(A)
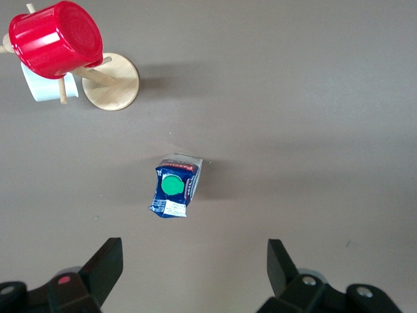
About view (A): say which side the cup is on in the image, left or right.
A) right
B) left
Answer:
B
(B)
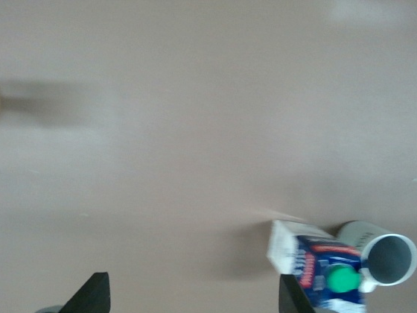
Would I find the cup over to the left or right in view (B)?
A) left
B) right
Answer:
B
